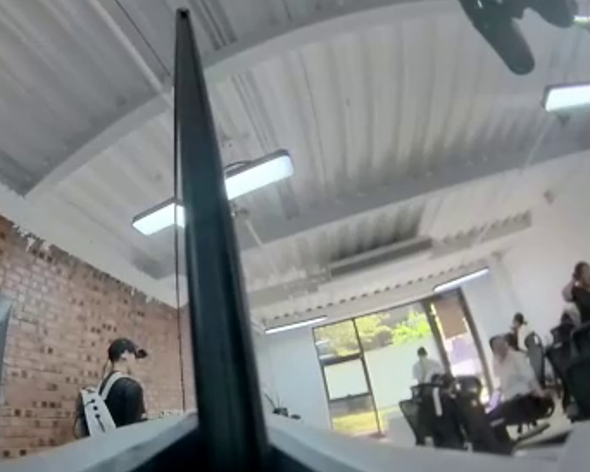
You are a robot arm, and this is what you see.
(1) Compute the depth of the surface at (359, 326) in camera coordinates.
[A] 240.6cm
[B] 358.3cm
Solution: B
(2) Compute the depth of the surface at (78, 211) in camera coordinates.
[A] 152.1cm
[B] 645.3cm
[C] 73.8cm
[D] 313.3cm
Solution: A
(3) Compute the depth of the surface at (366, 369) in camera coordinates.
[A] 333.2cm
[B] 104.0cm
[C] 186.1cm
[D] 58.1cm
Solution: A
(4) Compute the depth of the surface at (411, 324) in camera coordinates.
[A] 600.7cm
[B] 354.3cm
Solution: B
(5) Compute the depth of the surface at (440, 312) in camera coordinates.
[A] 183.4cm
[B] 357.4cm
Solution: B
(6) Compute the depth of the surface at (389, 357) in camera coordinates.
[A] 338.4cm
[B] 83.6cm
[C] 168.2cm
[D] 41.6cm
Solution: A
